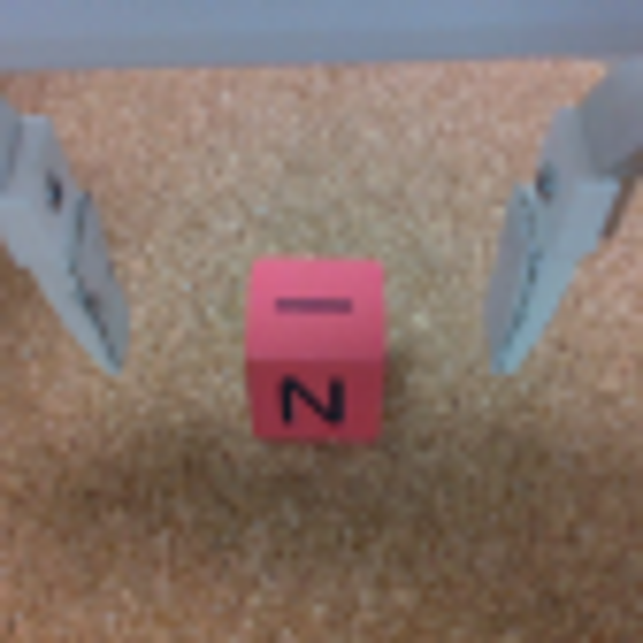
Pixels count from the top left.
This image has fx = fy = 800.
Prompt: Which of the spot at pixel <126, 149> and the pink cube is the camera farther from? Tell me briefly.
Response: The spot at pixel <126, 149>, I'd say.

